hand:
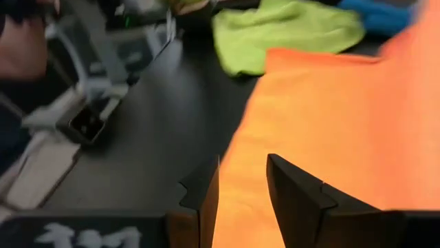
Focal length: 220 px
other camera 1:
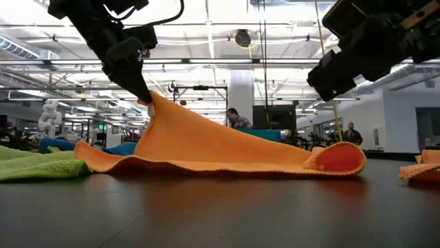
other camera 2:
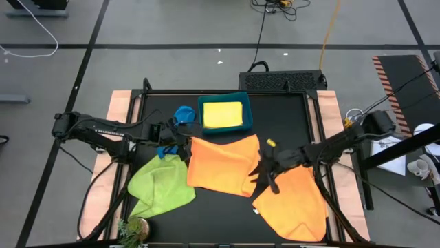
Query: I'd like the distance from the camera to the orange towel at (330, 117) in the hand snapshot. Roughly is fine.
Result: Close to 25 cm.
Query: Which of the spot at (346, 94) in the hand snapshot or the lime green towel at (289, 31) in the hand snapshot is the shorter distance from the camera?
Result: Pretty sure it's the spot at (346, 94) in the hand snapshot.
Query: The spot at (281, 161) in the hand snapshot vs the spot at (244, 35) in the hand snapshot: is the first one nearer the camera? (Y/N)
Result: Y
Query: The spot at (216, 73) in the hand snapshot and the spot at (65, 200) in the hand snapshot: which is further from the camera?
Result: I'd go with the spot at (216, 73) in the hand snapshot.
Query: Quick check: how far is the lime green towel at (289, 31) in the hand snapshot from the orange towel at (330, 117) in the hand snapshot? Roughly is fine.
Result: Roughly 22 cm.
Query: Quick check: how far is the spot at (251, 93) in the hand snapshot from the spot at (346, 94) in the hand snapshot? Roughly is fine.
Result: Looks like 12 cm.
